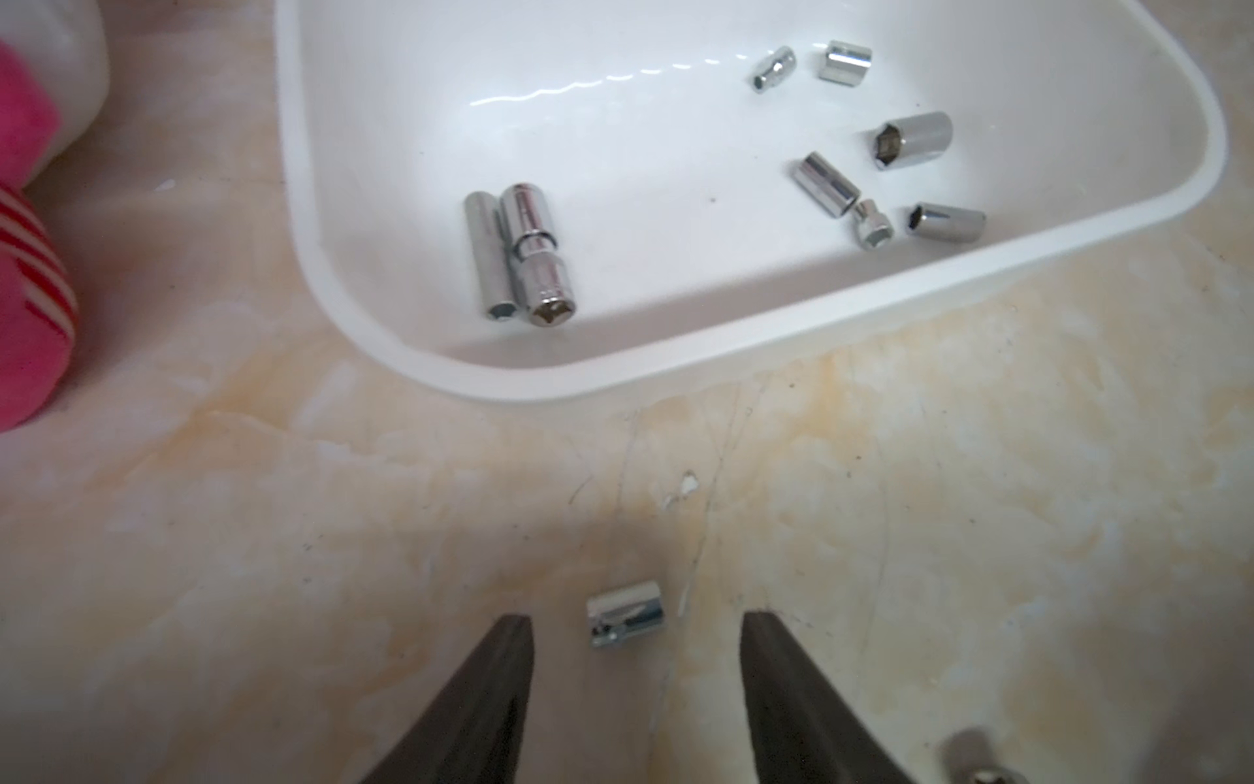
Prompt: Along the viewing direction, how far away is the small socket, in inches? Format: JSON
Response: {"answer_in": 5}

